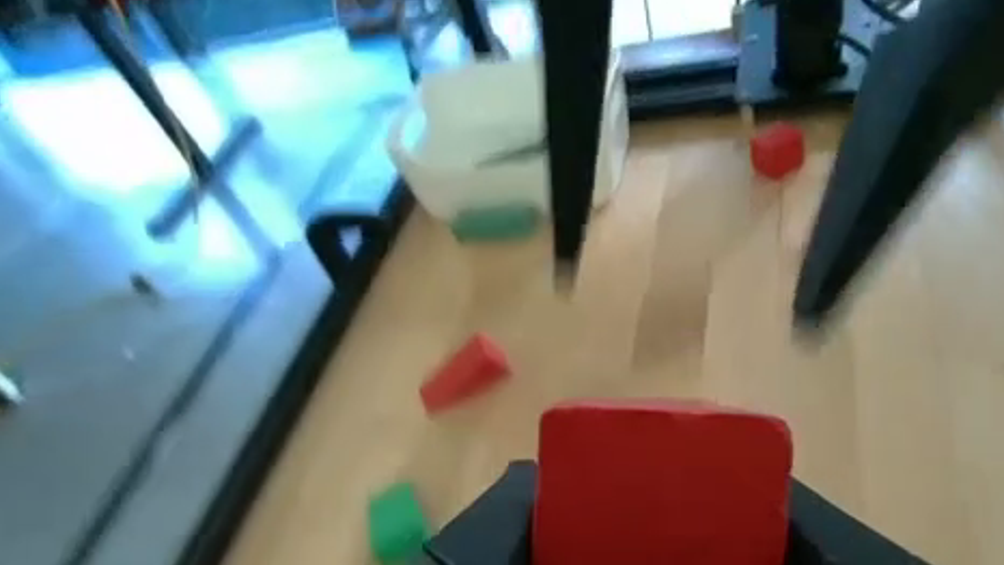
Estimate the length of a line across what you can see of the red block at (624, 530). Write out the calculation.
Real span: about 3.0 cm
Edge pixels: (533, 524), (787, 541)
Span in pixels = sqrt((787 - 533)^2 + (541 - 524)^2) = 255 px
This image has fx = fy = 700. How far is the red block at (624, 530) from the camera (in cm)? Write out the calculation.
Distance from the camera = focal length * real span / span in pixels = 700 * 3.0 / 255 = 8.2 cm
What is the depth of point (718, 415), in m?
0.081
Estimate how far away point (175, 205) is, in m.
2.859
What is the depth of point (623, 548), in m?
0.082
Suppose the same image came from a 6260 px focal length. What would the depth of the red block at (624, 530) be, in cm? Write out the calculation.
Distance from the camera = focal length * real span / span in pixels = 6260 * 3.0 / 255 = 73.6 cm
